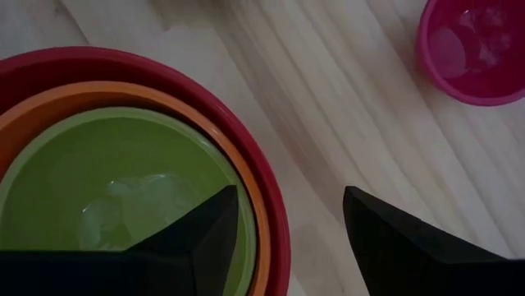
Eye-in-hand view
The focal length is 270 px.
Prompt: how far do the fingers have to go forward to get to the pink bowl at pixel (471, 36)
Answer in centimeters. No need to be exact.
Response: 18 cm

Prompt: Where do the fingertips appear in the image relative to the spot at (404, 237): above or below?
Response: above

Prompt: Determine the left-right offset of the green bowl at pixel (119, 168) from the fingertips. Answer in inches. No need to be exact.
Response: left: 5 in

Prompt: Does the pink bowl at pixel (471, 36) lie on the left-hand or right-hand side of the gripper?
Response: right

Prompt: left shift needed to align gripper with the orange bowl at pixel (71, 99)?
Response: yep

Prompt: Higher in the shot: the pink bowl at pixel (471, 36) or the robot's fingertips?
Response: the pink bowl at pixel (471, 36)

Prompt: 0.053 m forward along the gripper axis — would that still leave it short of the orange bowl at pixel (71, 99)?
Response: yep

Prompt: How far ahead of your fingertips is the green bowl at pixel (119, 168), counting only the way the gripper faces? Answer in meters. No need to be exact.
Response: 0.11 m

